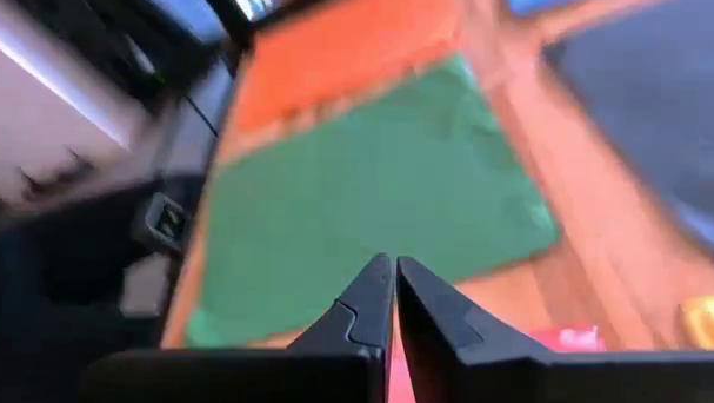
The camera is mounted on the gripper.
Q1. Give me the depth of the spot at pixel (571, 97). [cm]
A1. 31.9 centimeters

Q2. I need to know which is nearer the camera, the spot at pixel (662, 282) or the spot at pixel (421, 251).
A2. the spot at pixel (662, 282)

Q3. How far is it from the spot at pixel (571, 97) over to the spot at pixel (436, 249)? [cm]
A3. 17.6 centimeters

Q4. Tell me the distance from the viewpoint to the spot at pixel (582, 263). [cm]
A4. 23.5 centimeters

